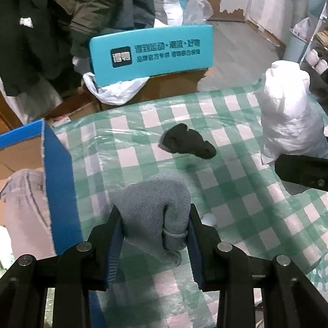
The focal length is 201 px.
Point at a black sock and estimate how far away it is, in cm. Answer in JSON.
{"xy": [187, 142], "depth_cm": 32.5}
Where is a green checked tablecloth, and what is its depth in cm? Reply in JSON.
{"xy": [249, 198], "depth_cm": 31.3}
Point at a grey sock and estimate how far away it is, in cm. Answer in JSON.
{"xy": [154, 208], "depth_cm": 9.5}
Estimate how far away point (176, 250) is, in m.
0.106
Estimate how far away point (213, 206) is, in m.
0.307
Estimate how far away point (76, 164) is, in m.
0.333
